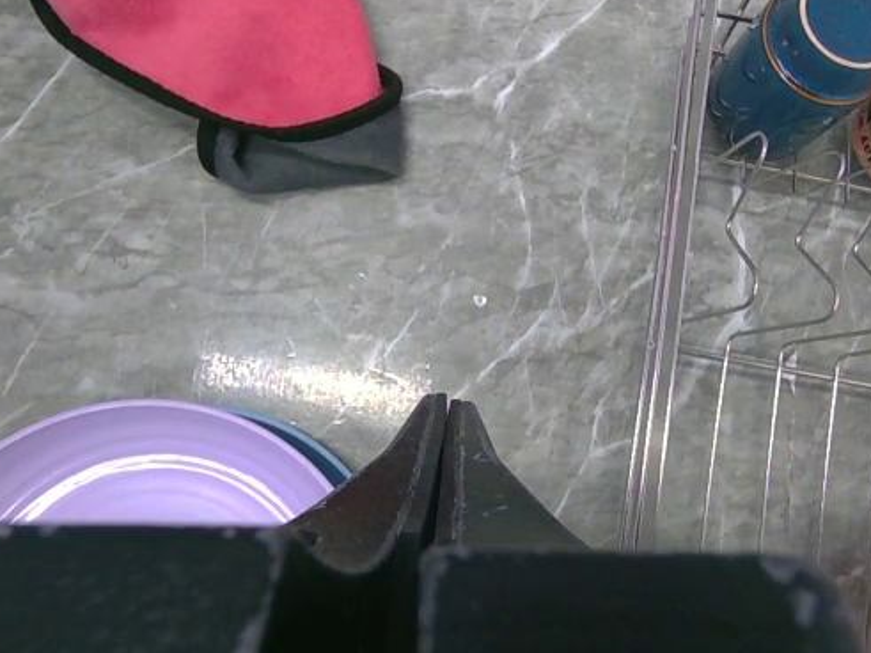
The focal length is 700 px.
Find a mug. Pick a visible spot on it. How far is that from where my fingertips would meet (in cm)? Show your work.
Where the fingertips would meet: pixel (452, 413), depth ≈ 14.9 cm
Mug: pixel (820, 50), depth ≈ 29.7 cm
Forward = object depth − fingertip depth = 29.7 − 14.9 = 14.8 cm
Right of the fingertips ≈ 15.3 cm
Down from the fingertips ≈ -13.8 cm
Straight-line distance = √(forward² + right² + down²) = √(14.8² + 15.3² + (-13.8)²) = 25.4 cm
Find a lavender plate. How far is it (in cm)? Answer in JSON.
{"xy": [125, 460], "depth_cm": 30.1}
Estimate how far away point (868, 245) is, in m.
0.403
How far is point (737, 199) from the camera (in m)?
0.399
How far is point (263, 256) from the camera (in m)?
0.369
